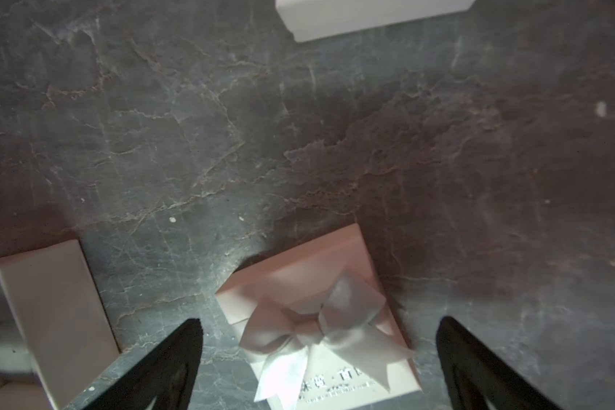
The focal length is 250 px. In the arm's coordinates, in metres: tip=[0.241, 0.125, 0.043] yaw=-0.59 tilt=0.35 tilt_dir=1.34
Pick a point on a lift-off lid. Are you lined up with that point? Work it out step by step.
Lift-off lid: at (303, 269)
Where the gripper would land: (320, 317)
Offset right in the picture ≈ -0.007 m
Offset up in the picture ≈ 0.018 m
Picture right, in the arm's axes = (cos(yaw), sin(yaw)) = (cos(-0.59), sin(-0.59)) = (0.831, -0.556)
Picture up, in the arm's axes = (-sin(yaw), cos(yaw)) = (0.556, 0.831)
Move = offset right · picture right + offset up · picture up = -0.007 · (0.831, -0.556) + 0.018 · (0.556, 0.831) = (0.004, 0.019) m
Goal = tip + move = (0.241, 0.125) + (0.004, 0.019) = (0.245, 0.144) m
Distance to move = √(0.004² + 0.019²) = 0.019 m
Lined up (within 0.02 m)? 0.019 < 0.02, so yes
